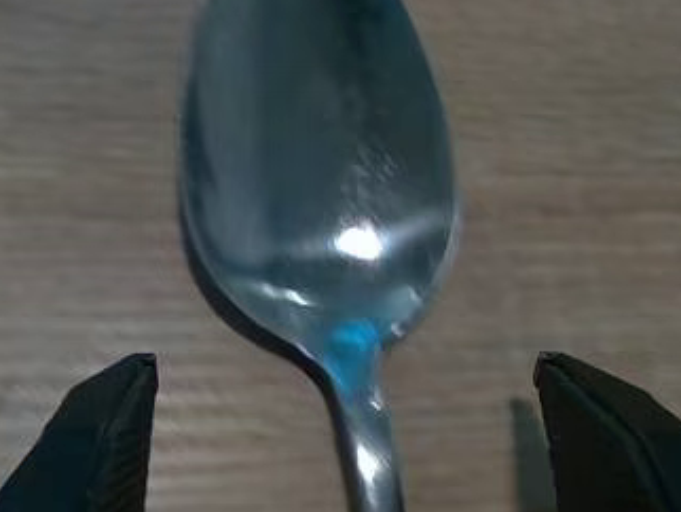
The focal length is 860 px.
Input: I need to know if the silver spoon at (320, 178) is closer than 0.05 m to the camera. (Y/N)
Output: N
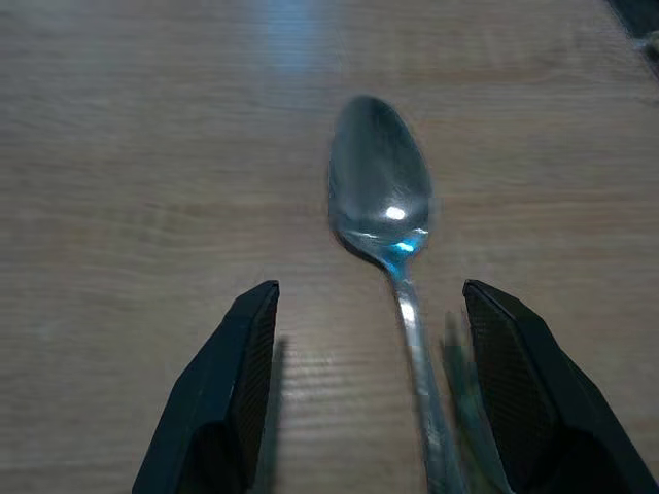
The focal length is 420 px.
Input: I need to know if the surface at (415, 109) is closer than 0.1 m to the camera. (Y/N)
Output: N
